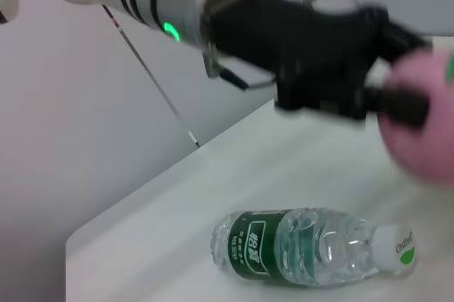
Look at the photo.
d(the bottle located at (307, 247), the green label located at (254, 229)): 5.3cm
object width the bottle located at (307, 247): 5.7cm
